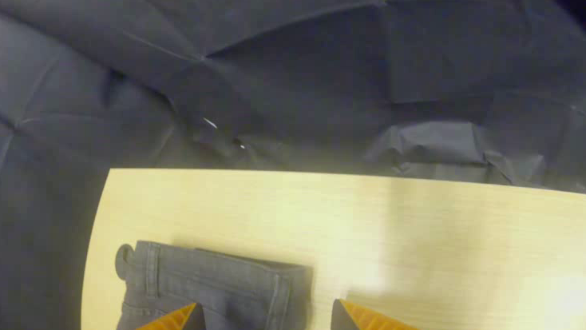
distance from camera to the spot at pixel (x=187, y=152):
29.6 inches
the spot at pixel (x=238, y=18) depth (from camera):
15.1 inches
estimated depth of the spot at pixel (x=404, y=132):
30.8 inches
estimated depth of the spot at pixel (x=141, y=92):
22.5 inches
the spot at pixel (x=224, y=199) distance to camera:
8.8 inches
